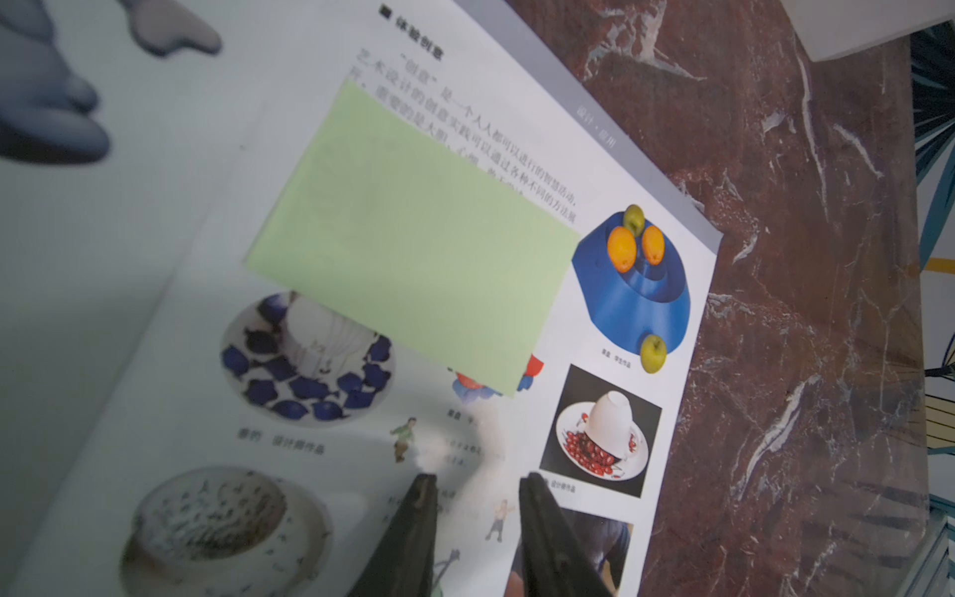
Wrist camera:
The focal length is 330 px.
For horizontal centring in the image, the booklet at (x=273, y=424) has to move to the right.
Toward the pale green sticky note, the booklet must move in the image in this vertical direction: up.
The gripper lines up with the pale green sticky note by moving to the left.
